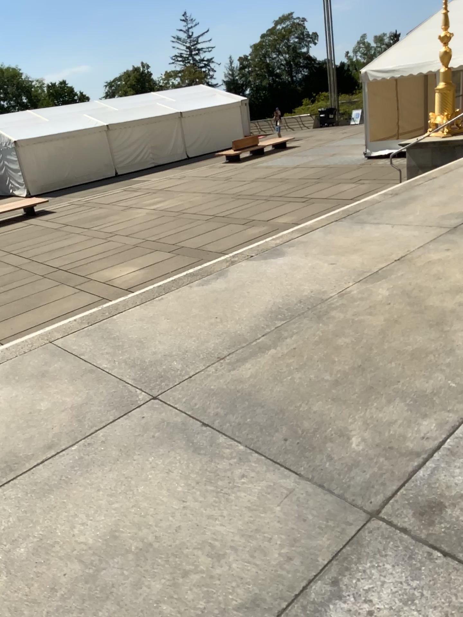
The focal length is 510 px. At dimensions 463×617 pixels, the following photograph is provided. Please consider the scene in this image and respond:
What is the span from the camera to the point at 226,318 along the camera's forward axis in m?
3.54

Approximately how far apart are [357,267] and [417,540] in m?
2.71

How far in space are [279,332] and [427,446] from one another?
4.25 feet

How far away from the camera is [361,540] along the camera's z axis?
1.69 m

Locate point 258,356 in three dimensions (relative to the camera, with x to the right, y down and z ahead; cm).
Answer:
(16, 32, 295)

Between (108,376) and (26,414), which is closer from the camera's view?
(26,414)

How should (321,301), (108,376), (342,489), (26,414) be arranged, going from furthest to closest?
(321,301)
(108,376)
(26,414)
(342,489)

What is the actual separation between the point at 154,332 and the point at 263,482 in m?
1.63

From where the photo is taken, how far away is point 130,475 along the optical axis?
2.20 metres

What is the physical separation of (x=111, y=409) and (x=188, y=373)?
1.57 ft

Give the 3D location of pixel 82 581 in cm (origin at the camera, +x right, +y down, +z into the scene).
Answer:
(-51, 96, 173)

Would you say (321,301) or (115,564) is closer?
(115,564)

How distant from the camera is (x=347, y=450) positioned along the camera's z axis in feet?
6.93

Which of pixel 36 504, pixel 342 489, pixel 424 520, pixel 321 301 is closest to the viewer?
pixel 424 520

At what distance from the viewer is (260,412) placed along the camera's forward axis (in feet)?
8.11

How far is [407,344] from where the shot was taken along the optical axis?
113 inches

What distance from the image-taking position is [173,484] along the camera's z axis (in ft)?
6.88

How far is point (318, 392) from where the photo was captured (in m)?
2.56

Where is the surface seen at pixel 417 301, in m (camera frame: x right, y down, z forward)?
(1.23, 0.00, 3.32)

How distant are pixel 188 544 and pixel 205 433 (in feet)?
2.10

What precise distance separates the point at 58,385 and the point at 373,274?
2.41 m

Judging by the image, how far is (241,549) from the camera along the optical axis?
68.4 inches

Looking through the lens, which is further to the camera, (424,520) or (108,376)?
(108,376)
